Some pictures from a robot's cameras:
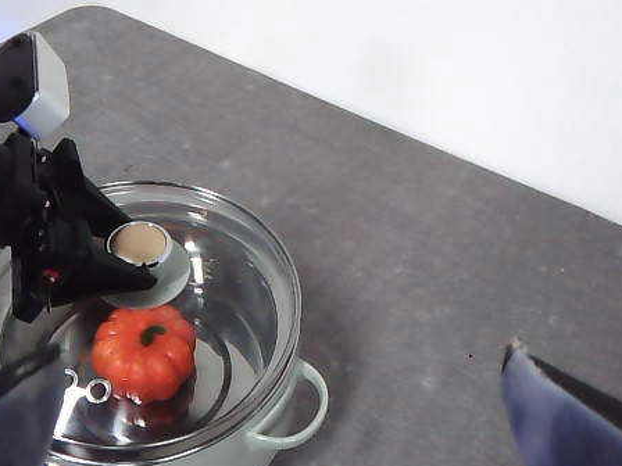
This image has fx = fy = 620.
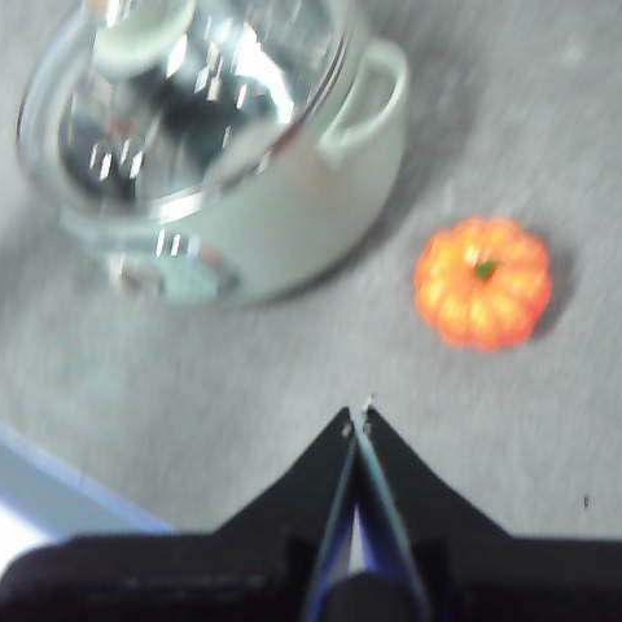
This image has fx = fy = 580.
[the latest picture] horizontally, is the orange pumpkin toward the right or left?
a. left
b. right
b. right

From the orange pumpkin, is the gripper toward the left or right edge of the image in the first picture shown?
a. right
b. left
a. right

